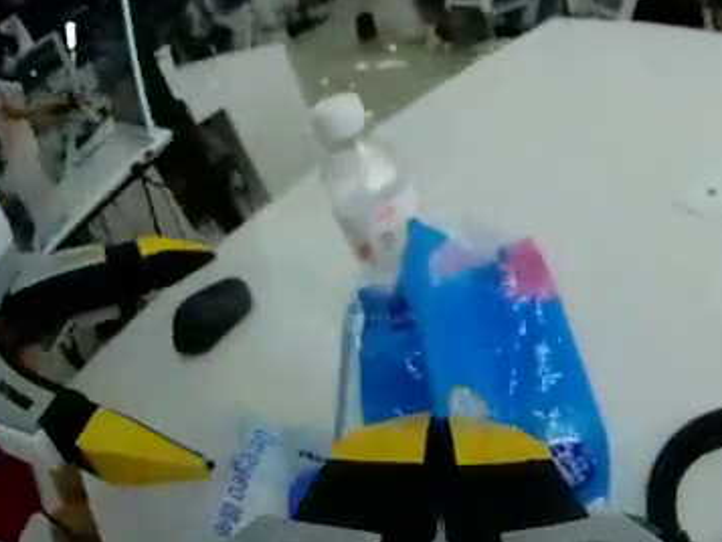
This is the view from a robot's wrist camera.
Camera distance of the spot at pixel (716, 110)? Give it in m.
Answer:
0.368
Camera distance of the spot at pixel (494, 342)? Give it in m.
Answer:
0.147
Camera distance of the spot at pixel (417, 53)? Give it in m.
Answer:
3.543
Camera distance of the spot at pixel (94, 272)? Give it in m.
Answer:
0.210
